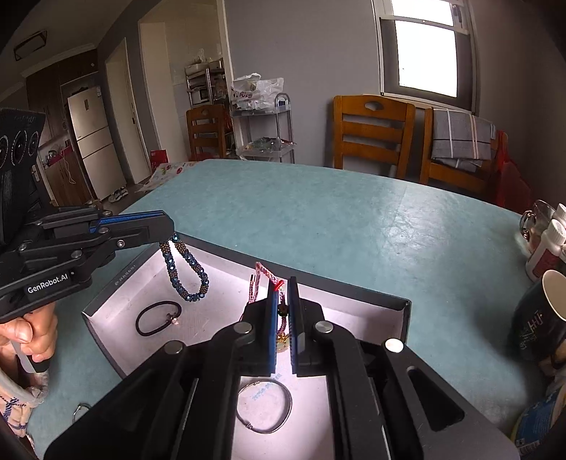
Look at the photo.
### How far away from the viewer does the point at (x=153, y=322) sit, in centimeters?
20.1 cm

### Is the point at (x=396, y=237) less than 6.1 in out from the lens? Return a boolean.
False

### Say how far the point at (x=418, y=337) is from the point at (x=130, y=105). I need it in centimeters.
370.1 cm

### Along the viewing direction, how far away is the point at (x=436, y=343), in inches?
6.1 in

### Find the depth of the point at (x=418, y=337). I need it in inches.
6.5 in

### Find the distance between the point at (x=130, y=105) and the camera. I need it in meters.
2.294 m

